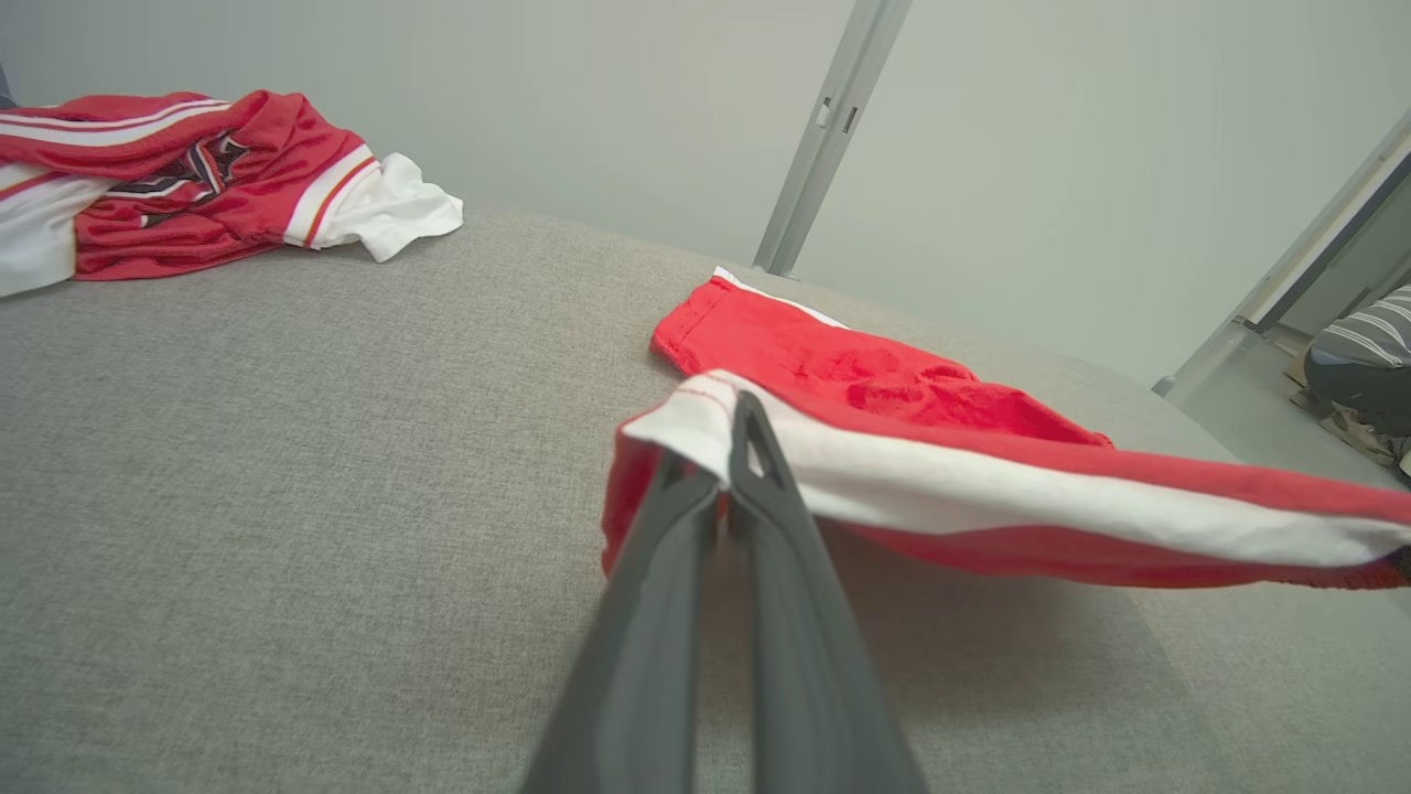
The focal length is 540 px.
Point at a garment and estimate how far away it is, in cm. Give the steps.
Location: (243, 178)
Opposite edges: (226, 103), (235, 258)
Size in pixels = √((235 − 226)² + (258 − 103)²) = 155 px
Physical size ≈ 7.7 cm
Depth = focal length × physical size / size in pixels = 540 × 7.7 / 155 = 26.8 cm
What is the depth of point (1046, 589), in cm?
26.8
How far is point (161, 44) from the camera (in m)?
0.548
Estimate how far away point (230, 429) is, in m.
0.197
